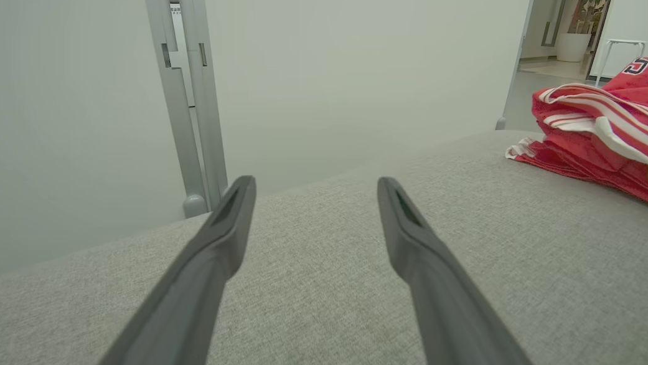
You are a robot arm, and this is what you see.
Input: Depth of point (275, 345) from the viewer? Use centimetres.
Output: Roughly 15.3 centimetres from the viewpoint.
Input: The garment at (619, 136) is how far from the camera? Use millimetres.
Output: About 289 millimetres.
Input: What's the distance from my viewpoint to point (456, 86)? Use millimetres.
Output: It's about 830 millimetres away.
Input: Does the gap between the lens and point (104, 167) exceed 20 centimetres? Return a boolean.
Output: True
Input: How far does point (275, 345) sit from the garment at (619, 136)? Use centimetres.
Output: Estimated: 35.5 centimetres.
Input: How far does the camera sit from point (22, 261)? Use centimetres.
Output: Around 43.5 centimetres.
